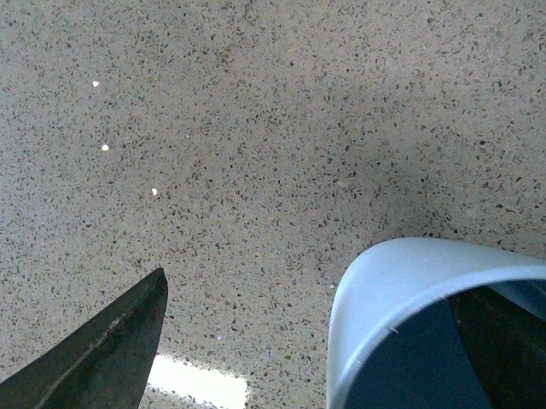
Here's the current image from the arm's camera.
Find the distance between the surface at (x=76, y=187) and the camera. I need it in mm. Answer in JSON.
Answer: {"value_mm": 211}
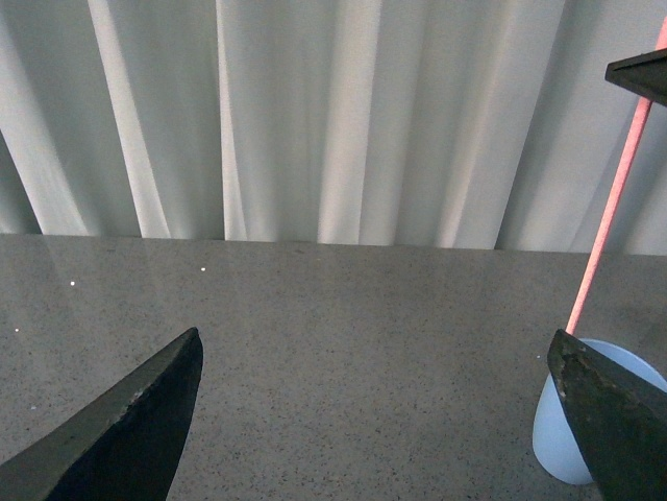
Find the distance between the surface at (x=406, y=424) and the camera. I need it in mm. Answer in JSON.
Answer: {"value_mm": 389}
